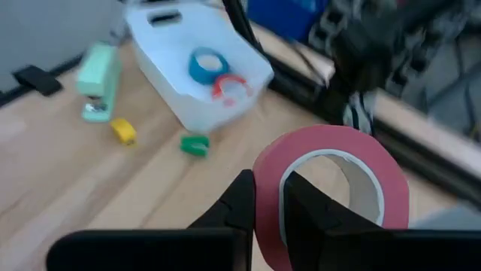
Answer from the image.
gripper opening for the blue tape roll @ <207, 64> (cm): 6
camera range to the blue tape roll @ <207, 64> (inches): 15
